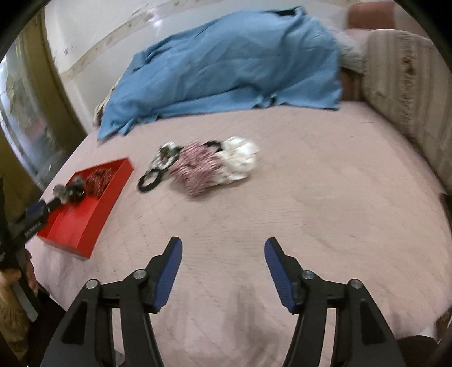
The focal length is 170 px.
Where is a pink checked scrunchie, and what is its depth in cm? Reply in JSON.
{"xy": [197, 165], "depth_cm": 25.1}
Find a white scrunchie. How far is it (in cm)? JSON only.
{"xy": [239, 152], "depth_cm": 26.2}
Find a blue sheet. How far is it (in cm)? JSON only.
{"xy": [243, 60], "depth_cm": 41.5}
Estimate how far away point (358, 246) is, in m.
0.155
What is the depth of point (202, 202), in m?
0.260
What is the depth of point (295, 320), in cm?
12.6
